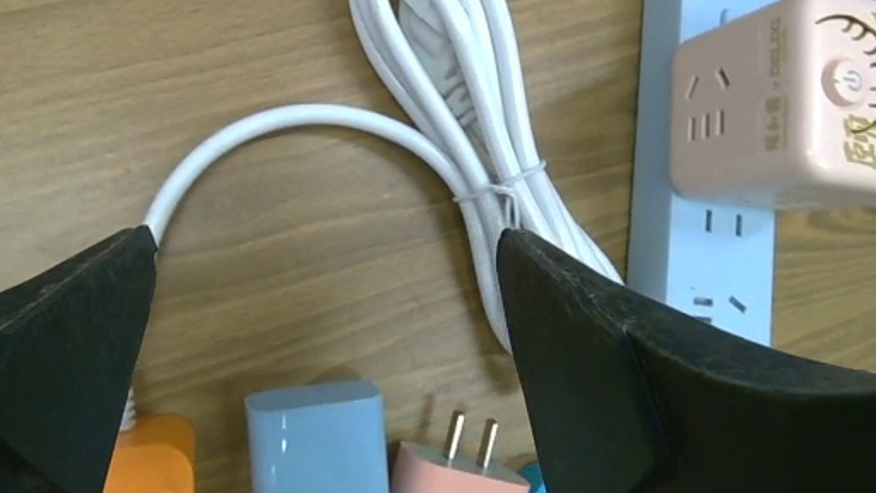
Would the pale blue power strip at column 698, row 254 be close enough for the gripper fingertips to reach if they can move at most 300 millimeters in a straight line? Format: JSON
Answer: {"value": true}
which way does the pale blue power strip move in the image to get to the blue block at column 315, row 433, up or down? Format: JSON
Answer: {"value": "down"}
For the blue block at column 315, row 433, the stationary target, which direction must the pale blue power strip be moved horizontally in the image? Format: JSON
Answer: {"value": "left"}
